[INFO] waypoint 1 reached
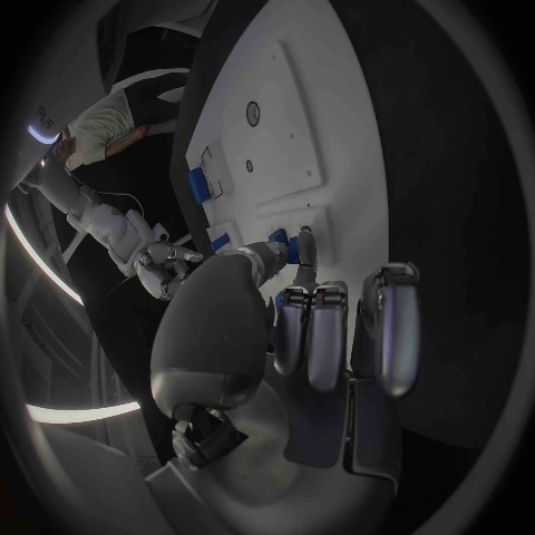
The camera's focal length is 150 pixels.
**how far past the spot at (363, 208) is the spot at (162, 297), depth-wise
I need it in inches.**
approx. 6.3 inches

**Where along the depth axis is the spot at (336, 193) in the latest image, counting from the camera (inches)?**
approx. 4.7 inches

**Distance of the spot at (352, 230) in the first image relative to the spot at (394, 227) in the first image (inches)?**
approx. 1.5 inches

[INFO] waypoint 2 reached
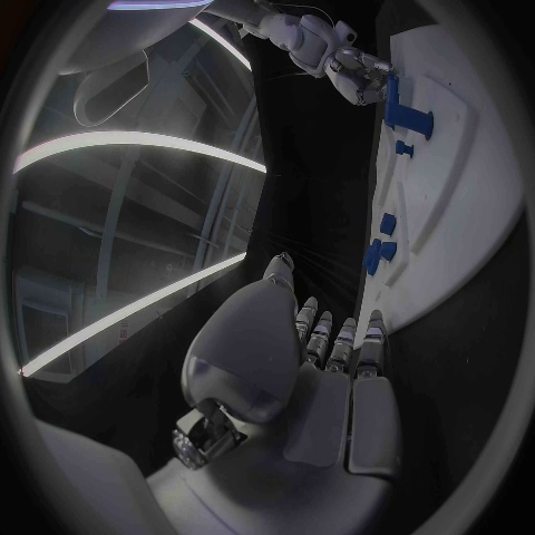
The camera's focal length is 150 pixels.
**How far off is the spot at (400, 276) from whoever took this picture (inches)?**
approx. 4.0 inches

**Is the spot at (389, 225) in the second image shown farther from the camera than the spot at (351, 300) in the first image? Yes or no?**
no

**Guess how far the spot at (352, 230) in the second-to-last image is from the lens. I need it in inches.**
approx. 4.8 inches

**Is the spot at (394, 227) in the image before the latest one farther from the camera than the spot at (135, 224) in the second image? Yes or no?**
no

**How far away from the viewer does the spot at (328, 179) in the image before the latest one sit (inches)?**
approx. 4.7 inches

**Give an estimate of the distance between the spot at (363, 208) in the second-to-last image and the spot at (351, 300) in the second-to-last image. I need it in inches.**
approx. 3.3 inches

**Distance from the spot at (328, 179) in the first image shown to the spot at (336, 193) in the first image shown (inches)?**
approx. 0.5 inches

